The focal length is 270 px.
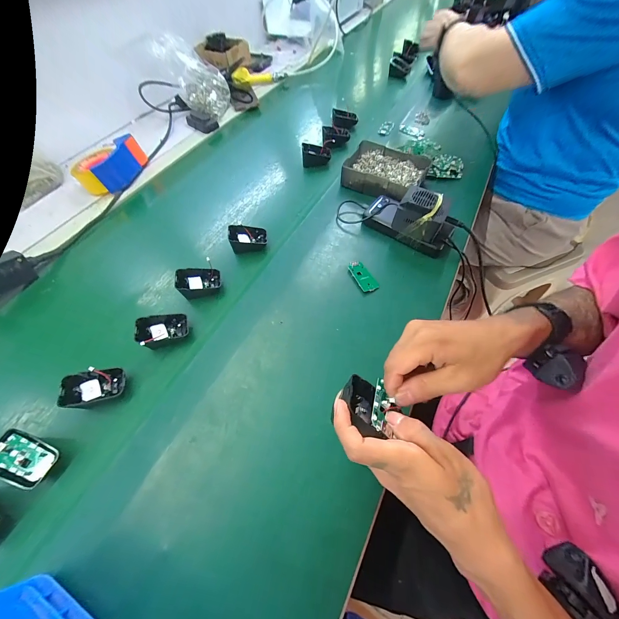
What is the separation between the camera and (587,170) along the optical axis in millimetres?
565

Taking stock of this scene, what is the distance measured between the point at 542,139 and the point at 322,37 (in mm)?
942

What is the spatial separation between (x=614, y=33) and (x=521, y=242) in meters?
0.37

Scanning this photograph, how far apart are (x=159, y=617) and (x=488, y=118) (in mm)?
1125

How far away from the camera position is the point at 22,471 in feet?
1.01

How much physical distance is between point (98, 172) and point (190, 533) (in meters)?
0.70

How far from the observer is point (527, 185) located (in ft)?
2.06

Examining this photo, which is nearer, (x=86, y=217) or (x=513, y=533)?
(x=513, y=533)

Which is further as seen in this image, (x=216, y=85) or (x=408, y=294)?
(x=216, y=85)

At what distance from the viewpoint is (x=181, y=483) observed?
309 millimetres

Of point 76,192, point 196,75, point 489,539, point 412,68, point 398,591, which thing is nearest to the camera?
point 489,539

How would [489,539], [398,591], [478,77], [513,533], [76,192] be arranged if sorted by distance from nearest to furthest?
[489,539] < [513,533] < [398,591] < [478,77] < [76,192]

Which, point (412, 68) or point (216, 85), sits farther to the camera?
point (412, 68)

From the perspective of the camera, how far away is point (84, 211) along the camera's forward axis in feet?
1.99

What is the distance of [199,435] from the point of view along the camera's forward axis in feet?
1.09

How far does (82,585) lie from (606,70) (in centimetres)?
101.6

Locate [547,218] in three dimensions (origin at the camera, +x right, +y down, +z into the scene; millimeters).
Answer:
(547, -210, 616)

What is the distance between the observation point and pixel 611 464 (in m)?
0.23

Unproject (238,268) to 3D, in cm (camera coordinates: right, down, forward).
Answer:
(-12.8, -7.4, 47.6)

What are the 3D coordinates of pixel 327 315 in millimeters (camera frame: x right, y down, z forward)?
(28, 9, 419)

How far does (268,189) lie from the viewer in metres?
0.60

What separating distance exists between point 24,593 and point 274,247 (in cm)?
49.8

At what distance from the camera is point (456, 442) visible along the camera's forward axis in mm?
409
